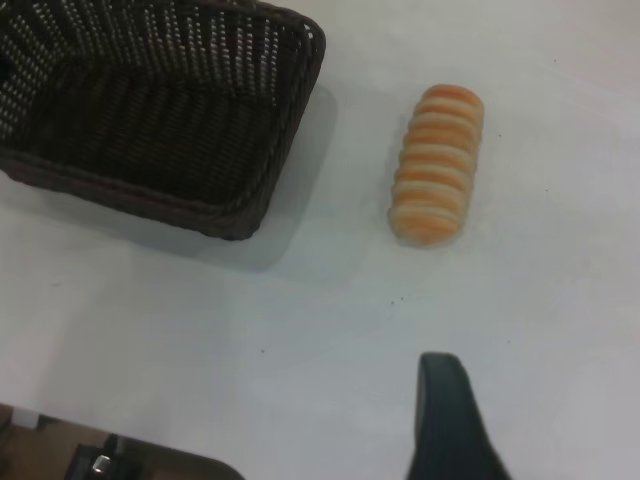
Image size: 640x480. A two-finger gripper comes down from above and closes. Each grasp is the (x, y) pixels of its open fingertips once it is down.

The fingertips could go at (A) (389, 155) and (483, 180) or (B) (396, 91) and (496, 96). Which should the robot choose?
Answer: A

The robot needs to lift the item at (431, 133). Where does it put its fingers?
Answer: [[387, 160], [486, 176]]

